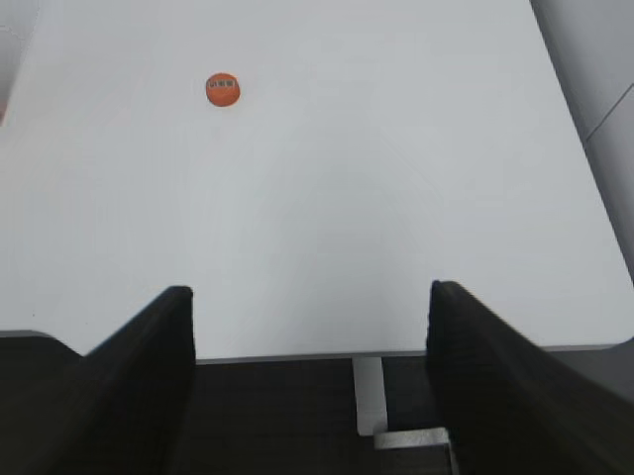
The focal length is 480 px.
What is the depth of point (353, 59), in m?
0.471
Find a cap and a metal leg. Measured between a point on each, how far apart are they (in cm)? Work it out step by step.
Cap: at (223, 88), depth ≈ 43.6 cm
Metal leg: at (369, 395), depth ≈ 97.5 cm
Difference across the image ≈ 50.4 cm
Depth difference = 97.5 - 43.6 = 53.9 cm
Distance = √(difference across the image² + depth difference²) = √(50.4² + 53.9²) = 73.8 cm
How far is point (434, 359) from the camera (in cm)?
11.4
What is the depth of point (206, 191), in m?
0.400
